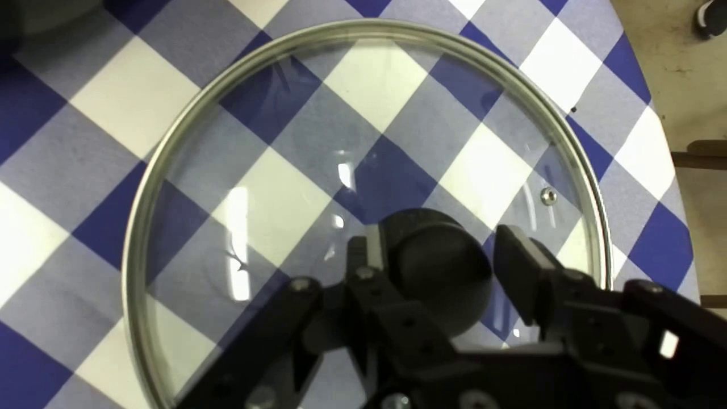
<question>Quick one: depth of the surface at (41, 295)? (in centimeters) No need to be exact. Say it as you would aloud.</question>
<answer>Eighteen centimetres.</answer>
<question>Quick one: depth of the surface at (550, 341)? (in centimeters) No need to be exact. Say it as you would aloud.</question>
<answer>Eleven centimetres.</answer>
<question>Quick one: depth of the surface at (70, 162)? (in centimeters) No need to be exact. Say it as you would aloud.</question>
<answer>Nineteen centimetres.</answer>
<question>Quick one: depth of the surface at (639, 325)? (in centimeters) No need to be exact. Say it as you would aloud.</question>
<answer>Twelve centimetres.</answer>
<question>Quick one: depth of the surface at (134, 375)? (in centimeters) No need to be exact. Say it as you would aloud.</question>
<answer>Nineteen centimetres.</answer>
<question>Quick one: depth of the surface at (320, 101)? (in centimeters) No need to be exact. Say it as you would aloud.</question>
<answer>Twenty-one centimetres.</answer>
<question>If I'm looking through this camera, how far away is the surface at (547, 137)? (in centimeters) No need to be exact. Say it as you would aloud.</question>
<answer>Twenty-four centimetres.</answer>
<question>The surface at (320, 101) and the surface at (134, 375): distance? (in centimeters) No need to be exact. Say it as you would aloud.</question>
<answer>Fifteen centimetres.</answer>
